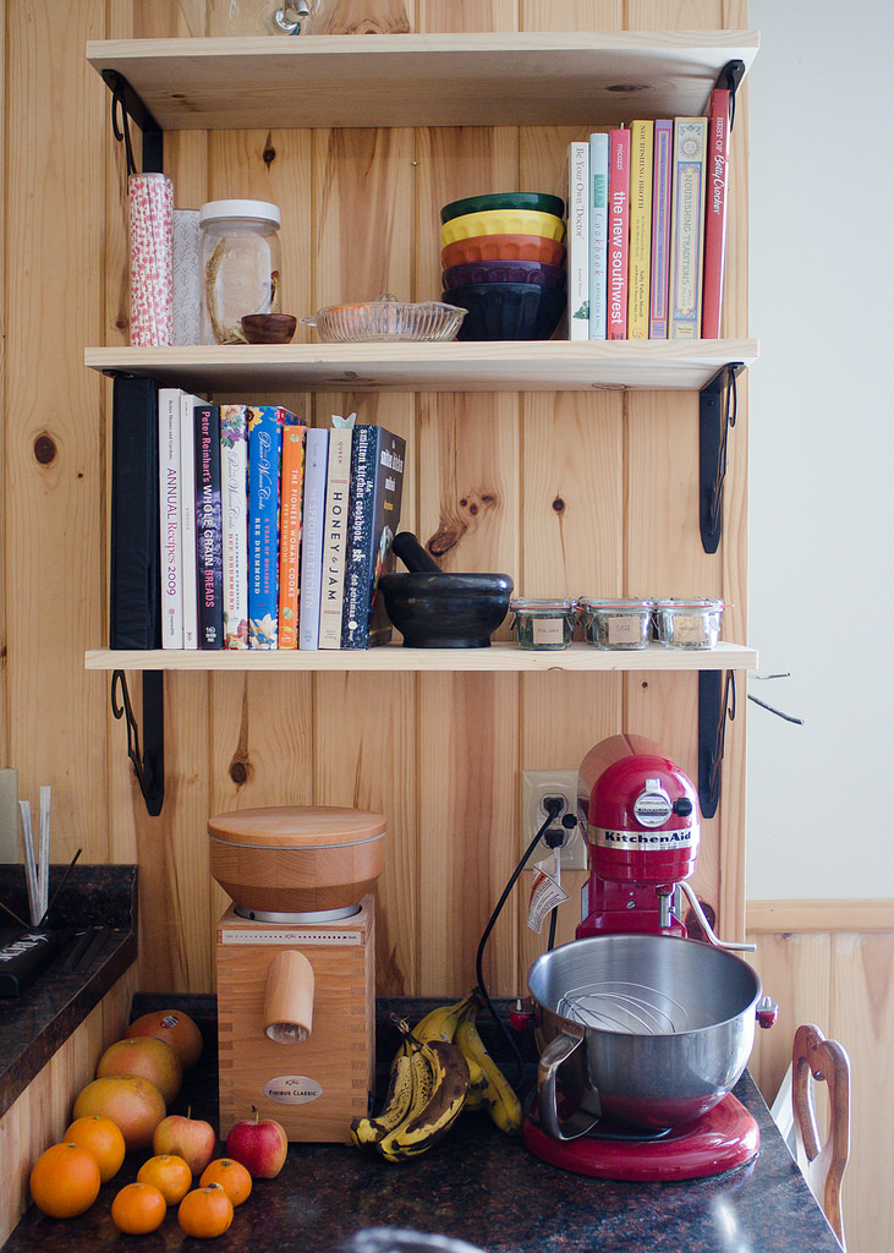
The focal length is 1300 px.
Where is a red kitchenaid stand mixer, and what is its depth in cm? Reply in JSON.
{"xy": [642, 995], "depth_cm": 136.8}
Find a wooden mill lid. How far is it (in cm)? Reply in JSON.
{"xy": [297, 827], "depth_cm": 132.6}
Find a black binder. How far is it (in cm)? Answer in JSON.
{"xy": [135, 518], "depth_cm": 137.9}
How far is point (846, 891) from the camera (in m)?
1.756
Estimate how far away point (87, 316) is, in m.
1.563
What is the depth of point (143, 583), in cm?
138.1
